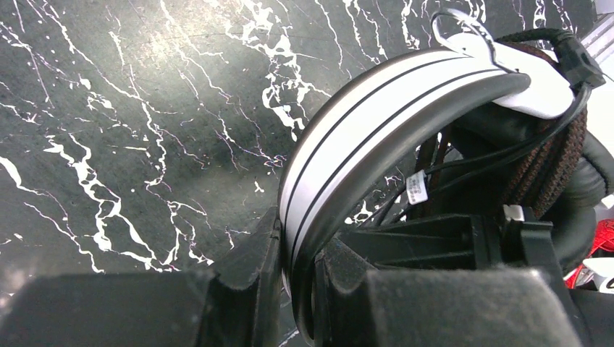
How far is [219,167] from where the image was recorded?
1.072ft

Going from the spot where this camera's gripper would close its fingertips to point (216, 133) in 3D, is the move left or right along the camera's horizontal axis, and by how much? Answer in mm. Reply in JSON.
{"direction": "left", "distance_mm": 84}

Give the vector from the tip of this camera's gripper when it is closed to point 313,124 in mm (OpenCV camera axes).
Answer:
(7, -37, -35)

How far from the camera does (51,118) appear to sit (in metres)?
0.26

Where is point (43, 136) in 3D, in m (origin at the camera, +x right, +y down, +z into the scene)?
(-0.218, -0.033, 0.261)

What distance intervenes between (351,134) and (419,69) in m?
0.03

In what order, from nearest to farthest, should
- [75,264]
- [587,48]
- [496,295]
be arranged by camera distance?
[496,295], [75,264], [587,48]

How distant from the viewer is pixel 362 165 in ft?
0.29

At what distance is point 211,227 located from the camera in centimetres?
34.0

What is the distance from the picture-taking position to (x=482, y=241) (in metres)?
0.14

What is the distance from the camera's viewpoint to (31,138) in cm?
25.8

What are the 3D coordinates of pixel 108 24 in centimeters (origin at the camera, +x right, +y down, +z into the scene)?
(-16.2, -12.7, 25.9)

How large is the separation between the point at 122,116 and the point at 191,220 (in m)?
0.12

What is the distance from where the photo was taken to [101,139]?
0.28 m

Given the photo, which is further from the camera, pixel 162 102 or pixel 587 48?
pixel 587 48

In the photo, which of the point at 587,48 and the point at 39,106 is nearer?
the point at 39,106

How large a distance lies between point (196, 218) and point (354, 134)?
0.897 feet

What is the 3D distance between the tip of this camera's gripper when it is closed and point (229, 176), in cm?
19.9

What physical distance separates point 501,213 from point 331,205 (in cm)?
9.6

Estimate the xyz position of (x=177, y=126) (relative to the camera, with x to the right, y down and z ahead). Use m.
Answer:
(-0.119, -0.048, 0.301)

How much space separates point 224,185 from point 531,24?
49.3 centimetres

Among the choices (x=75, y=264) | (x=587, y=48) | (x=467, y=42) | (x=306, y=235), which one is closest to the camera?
(x=306, y=235)

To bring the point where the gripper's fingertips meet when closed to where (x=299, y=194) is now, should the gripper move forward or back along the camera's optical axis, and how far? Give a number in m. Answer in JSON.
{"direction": "back", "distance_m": 0.045}

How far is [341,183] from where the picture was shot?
0.09 m

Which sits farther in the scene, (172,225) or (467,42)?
(172,225)

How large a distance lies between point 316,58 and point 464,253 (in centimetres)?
26.3

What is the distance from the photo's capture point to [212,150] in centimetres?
32.0
